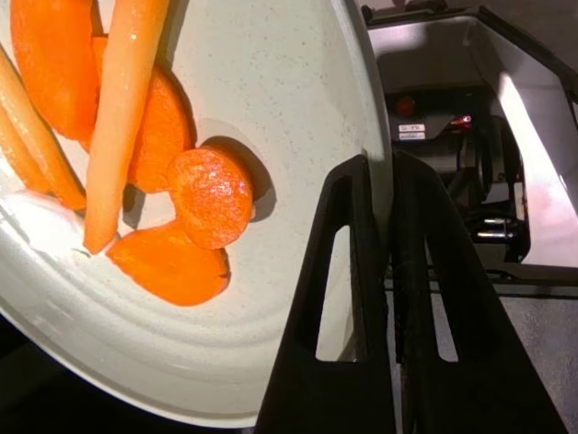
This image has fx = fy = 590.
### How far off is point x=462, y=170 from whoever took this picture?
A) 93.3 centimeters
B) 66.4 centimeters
A)

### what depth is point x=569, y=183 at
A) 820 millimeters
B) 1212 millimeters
A)

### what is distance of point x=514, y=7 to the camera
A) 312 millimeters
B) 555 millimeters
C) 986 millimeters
C)

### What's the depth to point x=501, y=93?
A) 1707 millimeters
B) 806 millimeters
B)

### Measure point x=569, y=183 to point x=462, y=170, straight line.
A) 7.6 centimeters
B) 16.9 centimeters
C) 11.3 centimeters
B)

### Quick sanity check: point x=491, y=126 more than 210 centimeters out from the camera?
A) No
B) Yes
A)

